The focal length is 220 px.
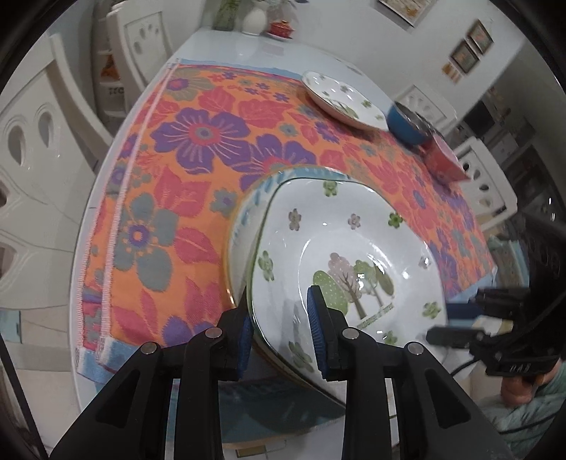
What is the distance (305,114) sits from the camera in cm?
29.9

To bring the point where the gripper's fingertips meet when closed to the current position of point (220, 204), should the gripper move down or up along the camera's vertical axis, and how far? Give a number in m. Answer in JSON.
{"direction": "up", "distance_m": 0.061}

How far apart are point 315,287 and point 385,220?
122 mm

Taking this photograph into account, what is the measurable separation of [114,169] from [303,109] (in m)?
0.283

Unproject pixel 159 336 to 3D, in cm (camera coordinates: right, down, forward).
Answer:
(-7.7, 6.4, 11.2)

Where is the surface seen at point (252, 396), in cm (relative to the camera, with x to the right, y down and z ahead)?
(-1.9, 10.8, 11.6)

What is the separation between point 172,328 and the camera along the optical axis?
119 millimetres

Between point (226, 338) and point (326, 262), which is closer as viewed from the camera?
point (226, 338)

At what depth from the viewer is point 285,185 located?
15.4 cm

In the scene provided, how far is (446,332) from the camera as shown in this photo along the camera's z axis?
0.404 ft

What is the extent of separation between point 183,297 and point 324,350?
0.101 meters

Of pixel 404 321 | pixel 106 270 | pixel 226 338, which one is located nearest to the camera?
pixel 226 338

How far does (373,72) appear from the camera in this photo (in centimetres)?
85.7

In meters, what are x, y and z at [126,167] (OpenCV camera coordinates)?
(-0.143, -0.063, 0.158)

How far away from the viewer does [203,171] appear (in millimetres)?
185

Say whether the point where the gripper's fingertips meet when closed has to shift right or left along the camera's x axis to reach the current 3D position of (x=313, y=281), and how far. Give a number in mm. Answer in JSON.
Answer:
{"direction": "right", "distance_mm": 24}

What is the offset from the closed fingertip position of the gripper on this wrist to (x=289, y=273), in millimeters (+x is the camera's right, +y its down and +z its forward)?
(6, -10, 13)

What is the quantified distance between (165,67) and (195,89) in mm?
149

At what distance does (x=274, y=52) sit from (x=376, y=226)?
0.637 m

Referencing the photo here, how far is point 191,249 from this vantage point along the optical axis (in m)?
0.149

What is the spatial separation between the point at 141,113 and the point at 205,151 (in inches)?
4.61

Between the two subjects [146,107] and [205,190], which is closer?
[205,190]

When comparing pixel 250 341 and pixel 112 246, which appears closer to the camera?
pixel 250 341

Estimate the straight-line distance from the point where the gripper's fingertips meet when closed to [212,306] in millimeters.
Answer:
48

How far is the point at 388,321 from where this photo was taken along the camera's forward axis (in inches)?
6.09

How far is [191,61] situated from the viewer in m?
0.298

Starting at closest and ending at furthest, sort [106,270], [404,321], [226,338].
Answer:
[226,338] < [106,270] < [404,321]
